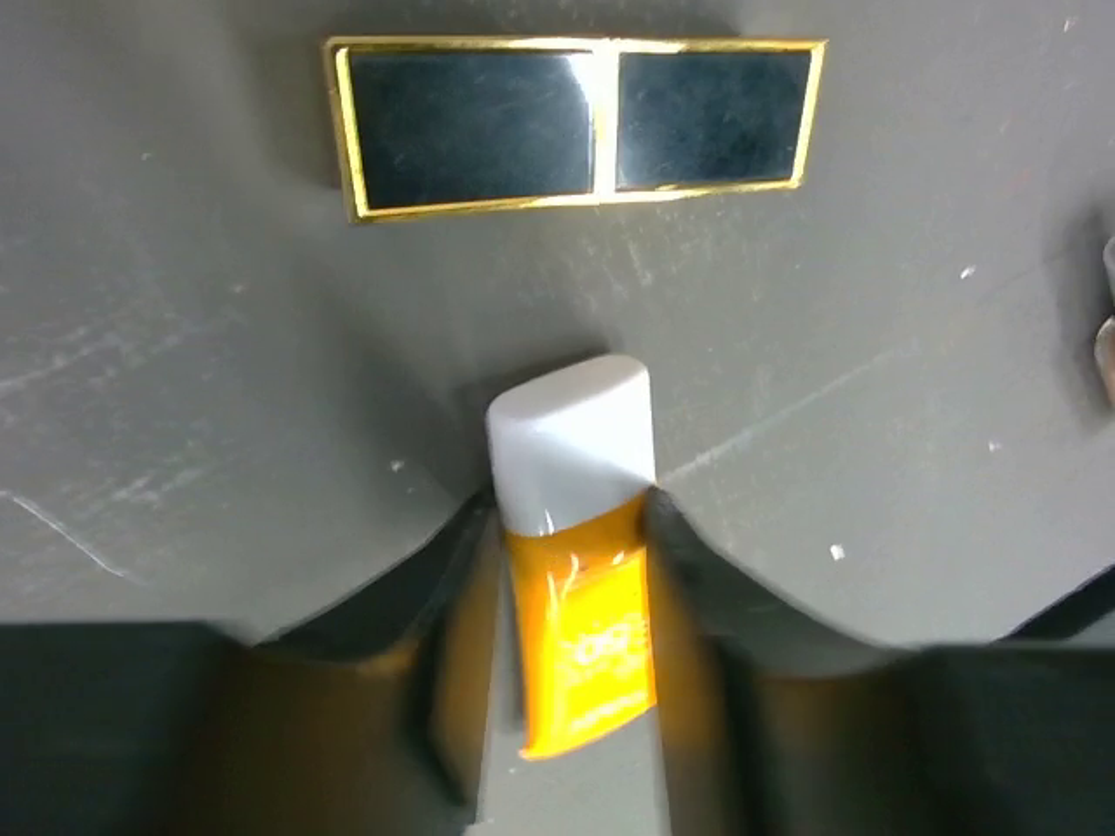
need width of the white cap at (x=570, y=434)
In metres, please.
around 0.033 m
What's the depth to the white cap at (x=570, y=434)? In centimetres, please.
around 12.7 cm
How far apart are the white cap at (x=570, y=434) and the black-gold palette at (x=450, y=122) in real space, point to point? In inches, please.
around 2.3 in
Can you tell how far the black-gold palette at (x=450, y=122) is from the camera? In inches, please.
around 3.5 in
